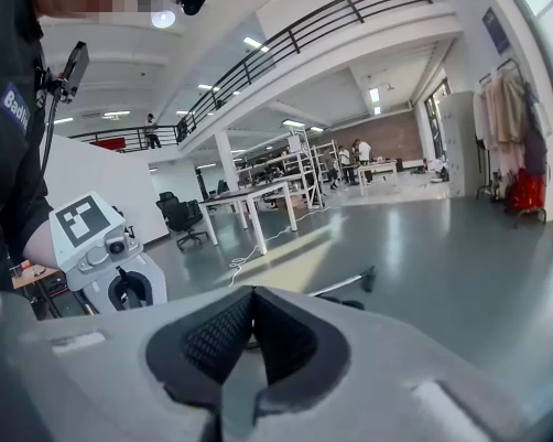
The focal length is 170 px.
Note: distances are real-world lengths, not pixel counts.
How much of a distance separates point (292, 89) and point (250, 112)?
1.034 meters

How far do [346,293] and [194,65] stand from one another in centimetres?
597.8

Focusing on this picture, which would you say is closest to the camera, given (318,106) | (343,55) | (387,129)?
(343,55)

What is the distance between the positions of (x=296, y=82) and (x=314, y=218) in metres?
2.318

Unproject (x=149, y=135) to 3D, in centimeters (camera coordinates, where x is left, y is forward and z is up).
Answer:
(417.9, 412.1, 279.0)

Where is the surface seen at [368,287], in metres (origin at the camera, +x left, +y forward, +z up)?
(-0.609, 1.036, -0.442)

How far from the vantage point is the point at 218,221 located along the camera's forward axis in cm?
412.5

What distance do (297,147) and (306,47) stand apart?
1.863 m

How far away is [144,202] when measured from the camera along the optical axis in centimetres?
311.1

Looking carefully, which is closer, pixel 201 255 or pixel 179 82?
pixel 201 255

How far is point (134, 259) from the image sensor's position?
167 millimetres

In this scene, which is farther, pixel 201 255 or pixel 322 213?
pixel 322 213

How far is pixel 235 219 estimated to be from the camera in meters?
3.889

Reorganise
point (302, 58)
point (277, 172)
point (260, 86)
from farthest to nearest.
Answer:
point (277, 172) → point (260, 86) → point (302, 58)

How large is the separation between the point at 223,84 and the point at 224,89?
147 millimetres

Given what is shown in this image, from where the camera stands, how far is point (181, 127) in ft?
15.665

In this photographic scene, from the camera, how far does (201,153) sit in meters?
5.518

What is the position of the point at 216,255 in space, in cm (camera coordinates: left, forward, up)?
(79.5, 214.9, -47.3)

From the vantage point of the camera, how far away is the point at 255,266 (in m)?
1.671

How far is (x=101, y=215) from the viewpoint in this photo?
140 millimetres

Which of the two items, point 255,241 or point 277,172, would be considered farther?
point 277,172

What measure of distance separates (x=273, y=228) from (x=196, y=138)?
3.714 m

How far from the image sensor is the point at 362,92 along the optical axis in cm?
317.6
